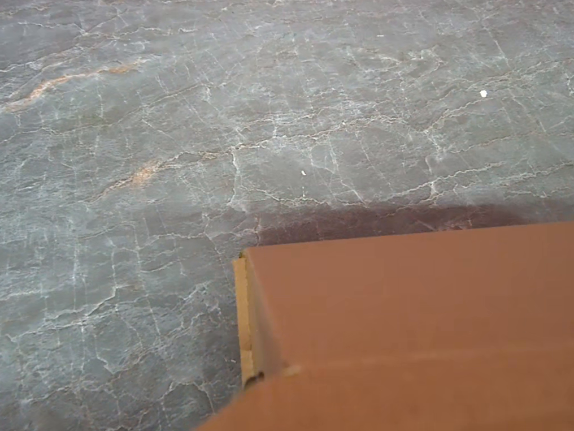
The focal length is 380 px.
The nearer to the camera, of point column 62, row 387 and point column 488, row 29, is point column 62, row 387.
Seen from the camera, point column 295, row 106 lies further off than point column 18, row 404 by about 10 centimetres.
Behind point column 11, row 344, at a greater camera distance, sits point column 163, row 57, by 10 centimetres.
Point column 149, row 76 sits 29 centimetres from the camera.
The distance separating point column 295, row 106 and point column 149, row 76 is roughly 12 centimetres.
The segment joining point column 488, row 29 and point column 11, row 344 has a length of 43 centimetres.
